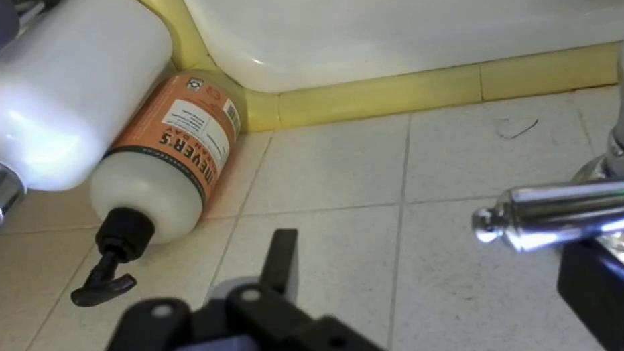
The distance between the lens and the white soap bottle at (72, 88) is 0.269 m.
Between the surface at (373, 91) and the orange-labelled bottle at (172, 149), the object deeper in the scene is the surface at (373, 91).
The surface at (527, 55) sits 0.333 m from the camera.
